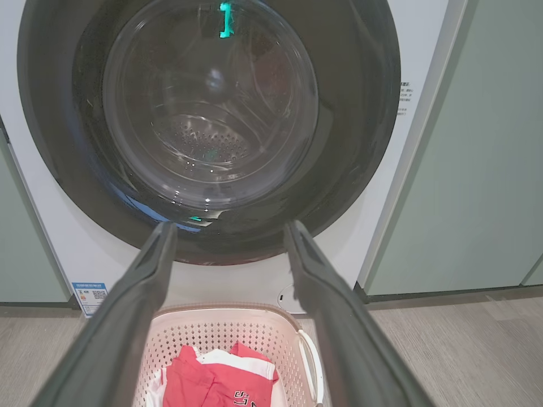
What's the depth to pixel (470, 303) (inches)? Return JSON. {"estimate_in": 31.4}
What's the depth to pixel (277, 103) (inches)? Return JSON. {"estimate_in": 16.0}
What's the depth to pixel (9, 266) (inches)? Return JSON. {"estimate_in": 19.1}
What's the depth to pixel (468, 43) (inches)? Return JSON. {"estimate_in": 15.4}
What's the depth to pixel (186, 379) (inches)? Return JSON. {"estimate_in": 17.4}
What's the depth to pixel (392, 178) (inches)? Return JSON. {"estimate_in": 19.3}
